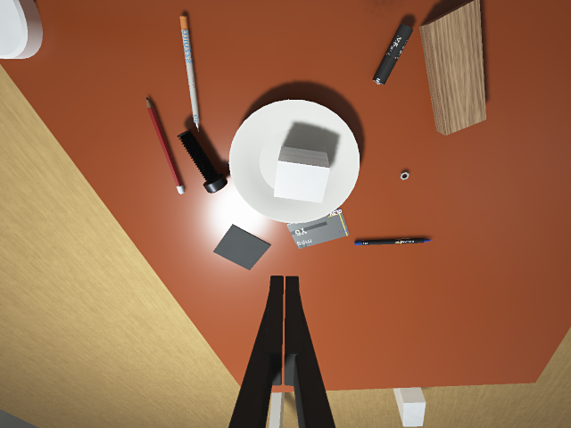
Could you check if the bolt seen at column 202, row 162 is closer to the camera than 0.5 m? yes
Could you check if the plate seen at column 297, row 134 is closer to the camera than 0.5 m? yes
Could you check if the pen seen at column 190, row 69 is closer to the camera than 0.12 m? no
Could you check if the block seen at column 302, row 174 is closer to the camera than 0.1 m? no
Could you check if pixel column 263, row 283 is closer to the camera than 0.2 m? no
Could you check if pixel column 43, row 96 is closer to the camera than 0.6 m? yes
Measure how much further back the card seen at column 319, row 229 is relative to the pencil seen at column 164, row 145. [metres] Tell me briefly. The card seen at column 319, row 229 is 0.066 m farther back.
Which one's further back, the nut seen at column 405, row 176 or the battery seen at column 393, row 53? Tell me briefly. The nut sits farther back.
